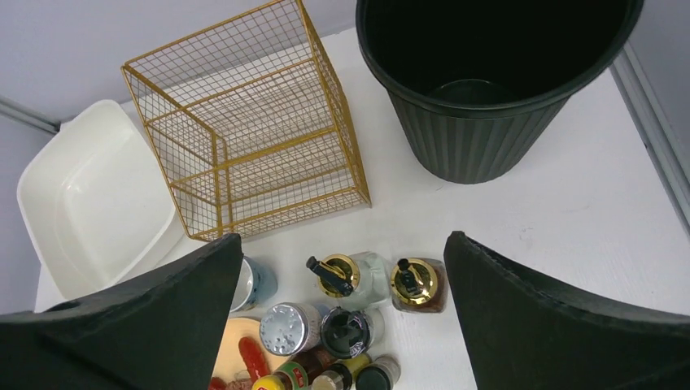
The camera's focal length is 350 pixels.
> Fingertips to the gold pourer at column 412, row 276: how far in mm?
120
